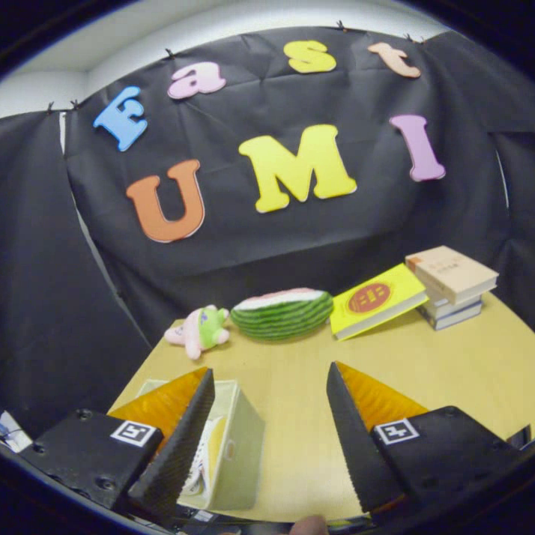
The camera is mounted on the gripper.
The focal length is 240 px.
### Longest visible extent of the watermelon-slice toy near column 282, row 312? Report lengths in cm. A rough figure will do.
28 centimetres.

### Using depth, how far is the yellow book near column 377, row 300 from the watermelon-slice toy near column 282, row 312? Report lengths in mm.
They're about 260 millimetres apart.

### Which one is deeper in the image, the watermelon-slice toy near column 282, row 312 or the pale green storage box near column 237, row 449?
The watermelon-slice toy sits farther back.

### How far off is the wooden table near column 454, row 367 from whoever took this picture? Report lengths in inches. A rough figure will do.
The wooden table near column 454, row 367 sits about 14 inches away.

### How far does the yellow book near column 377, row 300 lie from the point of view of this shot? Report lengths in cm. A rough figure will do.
The yellow book near column 377, row 300 sits about 60 centimetres away.

